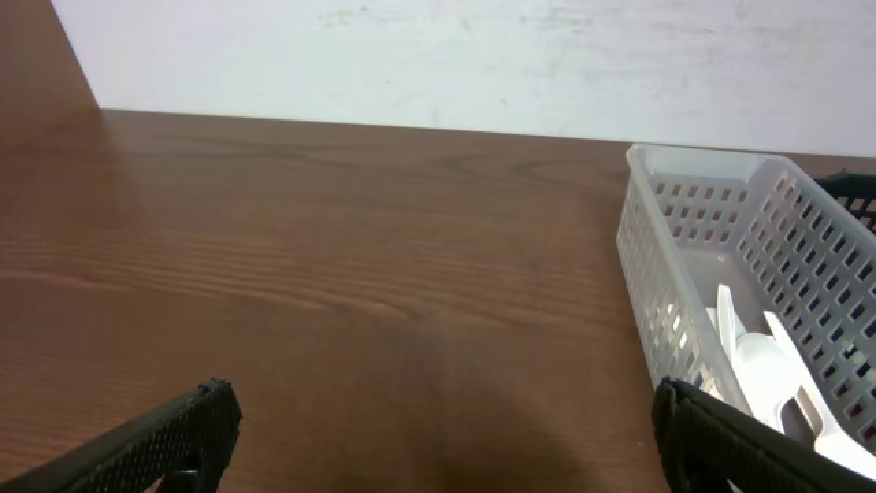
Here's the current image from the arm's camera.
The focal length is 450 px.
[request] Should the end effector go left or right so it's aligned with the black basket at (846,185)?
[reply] right
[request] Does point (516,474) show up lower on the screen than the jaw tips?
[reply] yes
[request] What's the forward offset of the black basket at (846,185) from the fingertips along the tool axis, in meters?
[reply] 0.25 m
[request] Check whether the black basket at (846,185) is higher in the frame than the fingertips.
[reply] yes
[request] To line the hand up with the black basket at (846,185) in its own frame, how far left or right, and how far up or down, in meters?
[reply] 0.31 m right / 0.03 m down
